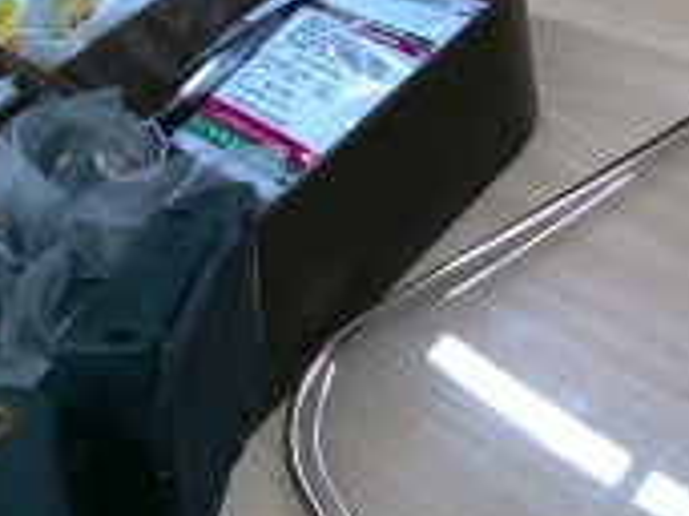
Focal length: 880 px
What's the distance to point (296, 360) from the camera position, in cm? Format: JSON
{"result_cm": 25.2}

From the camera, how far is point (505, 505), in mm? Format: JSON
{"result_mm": 221}

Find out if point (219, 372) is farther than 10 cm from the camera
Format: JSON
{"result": false}

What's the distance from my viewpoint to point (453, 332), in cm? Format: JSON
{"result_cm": 25.7}

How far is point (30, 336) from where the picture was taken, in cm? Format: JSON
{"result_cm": 22.8}

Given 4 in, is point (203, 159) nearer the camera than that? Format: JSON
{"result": false}

